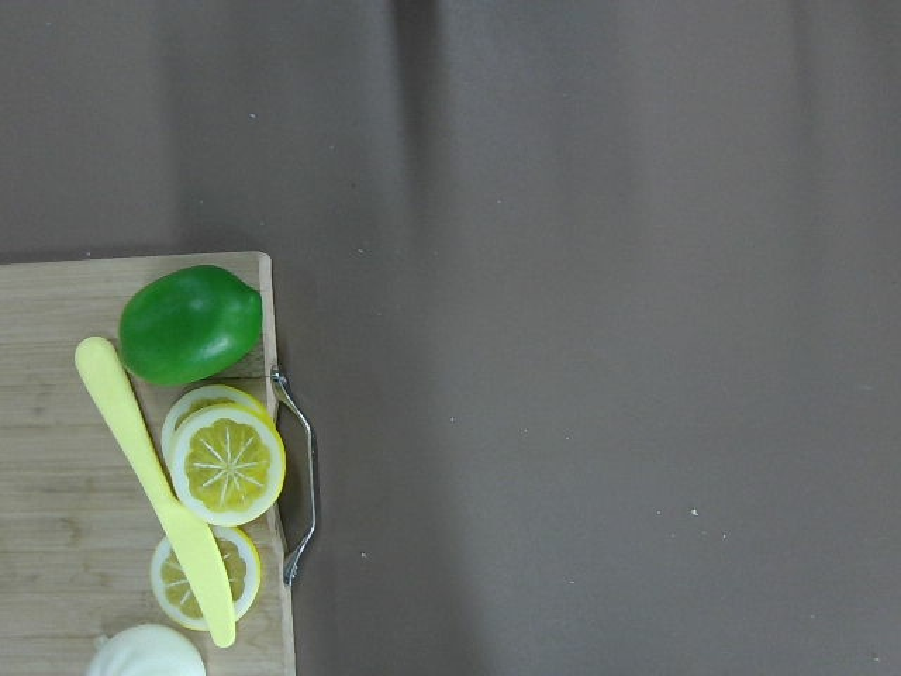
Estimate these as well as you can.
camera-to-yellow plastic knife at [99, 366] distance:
33.1 cm
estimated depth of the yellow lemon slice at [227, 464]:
32.1 cm
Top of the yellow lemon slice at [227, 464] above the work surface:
3.3 cm
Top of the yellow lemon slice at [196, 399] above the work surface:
2.5 cm
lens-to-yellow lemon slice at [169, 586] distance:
33.7 cm
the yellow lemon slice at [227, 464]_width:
5.8 cm
